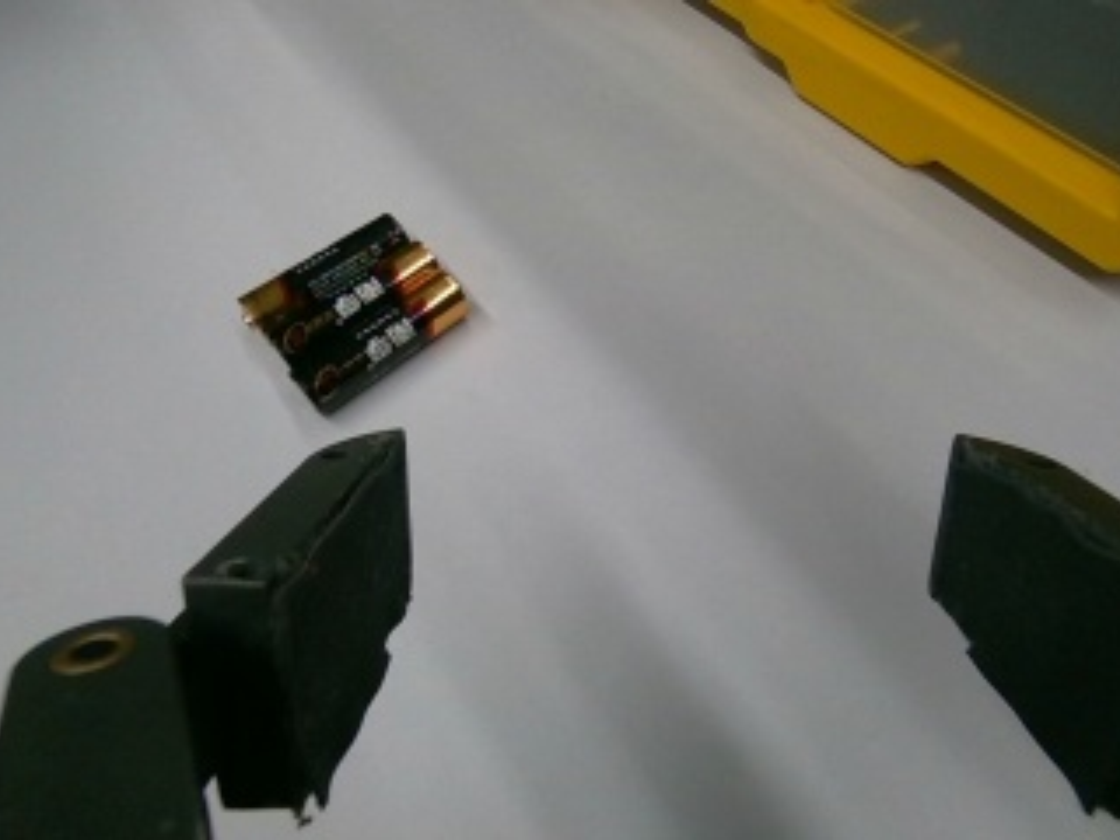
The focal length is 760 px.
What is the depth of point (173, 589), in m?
0.175
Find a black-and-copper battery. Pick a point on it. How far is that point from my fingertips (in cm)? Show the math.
Where the fingertips would meet: at (657, 478), depth ≈ 11.2 cm
Black-and-copper battery: at (355, 309), depth ≈ 20.3 cm
Ahead = object depth − fingertip depth = 20.3 − 11.2 = 9.1 cm
Right of the fingertips ≈ -7.3 cm
Down from the fingertips ≈ -3.8 cm
Total distance = √(ahead² + right² + down²) = √(9.1² + (-7.3)² + (-3.8)²) = 12.3 cm
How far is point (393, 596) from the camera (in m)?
0.093
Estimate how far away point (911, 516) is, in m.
0.174
